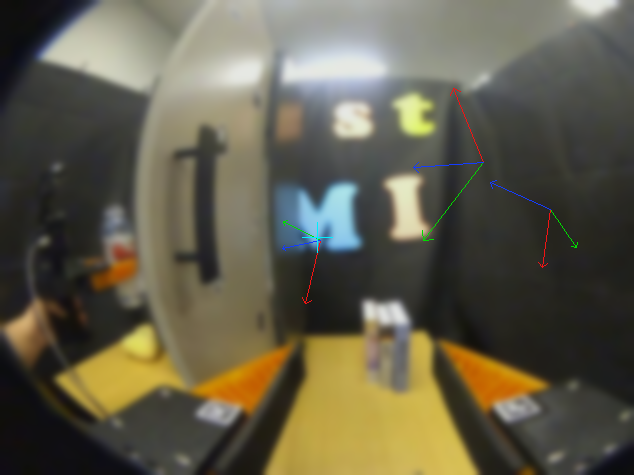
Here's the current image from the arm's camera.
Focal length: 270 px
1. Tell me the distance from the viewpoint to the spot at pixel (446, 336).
Roughly 90.1 cm
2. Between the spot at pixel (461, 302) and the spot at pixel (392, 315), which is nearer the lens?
The spot at pixel (392, 315)
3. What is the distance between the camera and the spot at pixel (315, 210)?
Roughly 100.6 cm
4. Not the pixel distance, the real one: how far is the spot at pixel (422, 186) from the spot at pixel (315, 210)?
Roughly 43.9 cm
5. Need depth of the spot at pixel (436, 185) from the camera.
Roughly 94.9 cm
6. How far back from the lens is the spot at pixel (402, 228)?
Roughly 96.4 cm
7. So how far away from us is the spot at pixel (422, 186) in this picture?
Roughly 95.9 cm
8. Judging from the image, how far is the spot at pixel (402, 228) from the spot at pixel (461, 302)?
Roughly 40.8 cm
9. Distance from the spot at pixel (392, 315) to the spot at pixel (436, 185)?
Roughly 67.8 cm
